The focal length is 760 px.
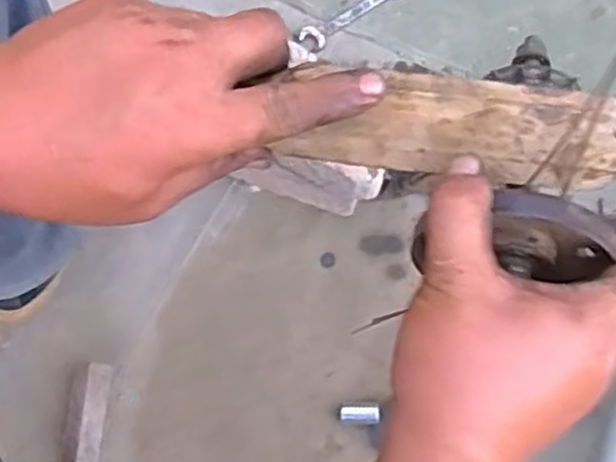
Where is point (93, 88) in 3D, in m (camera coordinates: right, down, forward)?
(-0.079, -0.053, 0.282)

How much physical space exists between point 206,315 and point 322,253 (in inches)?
5.72

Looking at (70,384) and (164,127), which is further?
(70,384)

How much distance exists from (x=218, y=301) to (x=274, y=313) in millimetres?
63

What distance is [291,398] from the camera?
82.0 cm

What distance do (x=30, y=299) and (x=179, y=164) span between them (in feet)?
1.867

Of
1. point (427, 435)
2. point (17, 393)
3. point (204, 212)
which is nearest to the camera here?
point (427, 435)

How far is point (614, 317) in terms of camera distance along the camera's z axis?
29.4cm

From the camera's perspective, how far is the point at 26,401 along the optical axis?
31.14 inches

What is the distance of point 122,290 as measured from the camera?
84.4cm

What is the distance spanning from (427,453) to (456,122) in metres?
0.135

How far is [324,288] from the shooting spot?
2.791 ft

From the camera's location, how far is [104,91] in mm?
281

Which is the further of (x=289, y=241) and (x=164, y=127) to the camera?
(x=289, y=241)

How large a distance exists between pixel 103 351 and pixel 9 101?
0.573 metres

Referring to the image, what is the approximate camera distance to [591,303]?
292 millimetres

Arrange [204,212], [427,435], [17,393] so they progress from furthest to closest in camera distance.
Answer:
[204,212]
[17,393]
[427,435]

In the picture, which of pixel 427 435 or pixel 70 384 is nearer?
pixel 427 435

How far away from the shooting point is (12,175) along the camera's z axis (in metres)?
0.283

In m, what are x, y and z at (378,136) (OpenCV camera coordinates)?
(0.030, -0.041, 0.330)

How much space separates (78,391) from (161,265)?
158 mm

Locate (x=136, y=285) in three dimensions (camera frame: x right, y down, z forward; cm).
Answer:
(-18.8, 6.0, 84.6)

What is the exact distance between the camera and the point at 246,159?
0.339 metres
